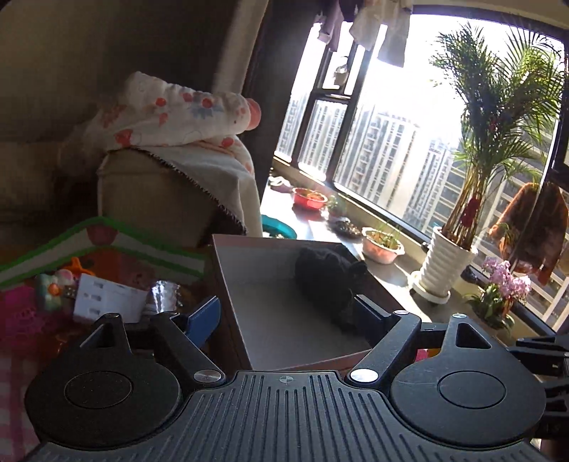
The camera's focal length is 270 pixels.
1. Do you think the surface at (331, 47) or the surface at (395, 63) is closer to the camera? Tell me briefly.
That would be the surface at (395, 63).
2. Do you think the surface at (386, 161) or the surface at (493, 226) is closer to the camera? Tell me briefly.
That would be the surface at (493, 226).
3. Do you think the surface at (260, 347) or the surface at (333, 21) is closer to the camera? Tell me briefly.
That would be the surface at (260, 347).
4. In three-dimensional space, how far apart are the surface at (333, 21) and the surface at (328, 448)? Tell me briefly.
It comes to 2.32 m.
5. what is distance of the surface at (328, 448) to the camera
Tell me briefly.
Estimated at 0.04 m.
